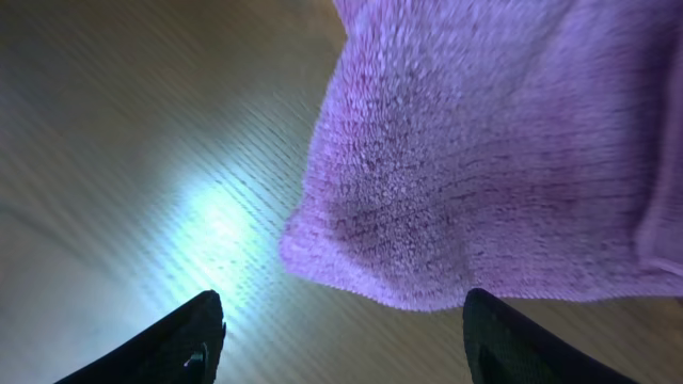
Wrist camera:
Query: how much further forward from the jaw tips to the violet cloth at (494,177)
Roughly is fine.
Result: 0.07 m
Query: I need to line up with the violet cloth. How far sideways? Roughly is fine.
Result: 0.07 m right
